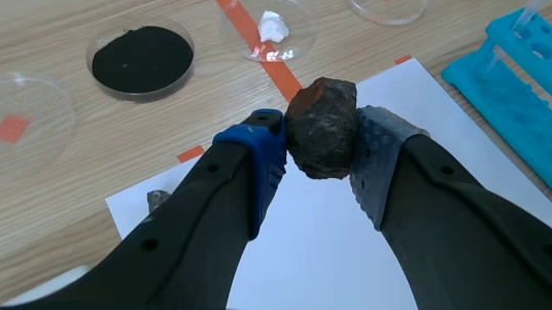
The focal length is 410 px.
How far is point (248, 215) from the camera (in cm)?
11.7
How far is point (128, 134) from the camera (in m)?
0.31
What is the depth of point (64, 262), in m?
0.26
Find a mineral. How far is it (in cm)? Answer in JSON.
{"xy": [320, 127], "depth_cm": 12.6}
